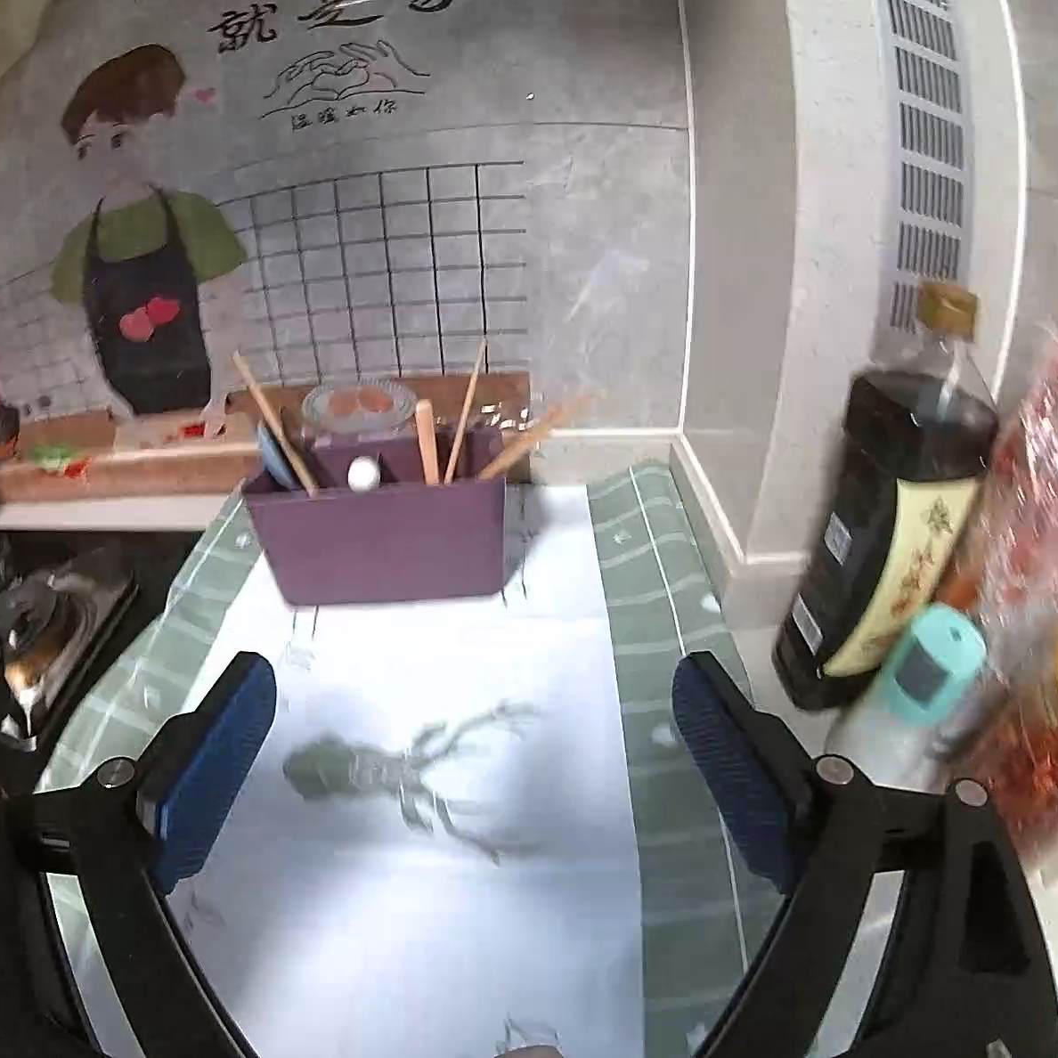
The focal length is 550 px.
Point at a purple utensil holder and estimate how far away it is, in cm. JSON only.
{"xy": [399, 541], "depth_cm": 38.0}
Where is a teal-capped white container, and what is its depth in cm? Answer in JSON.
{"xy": [929, 670], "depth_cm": 18.4}
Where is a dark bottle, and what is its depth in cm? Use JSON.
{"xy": [919, 425], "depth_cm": 18.6}
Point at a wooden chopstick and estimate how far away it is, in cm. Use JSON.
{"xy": [300, 468], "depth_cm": 40.7}
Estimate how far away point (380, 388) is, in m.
0.51
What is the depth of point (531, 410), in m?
0.51
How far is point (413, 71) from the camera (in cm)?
34.6
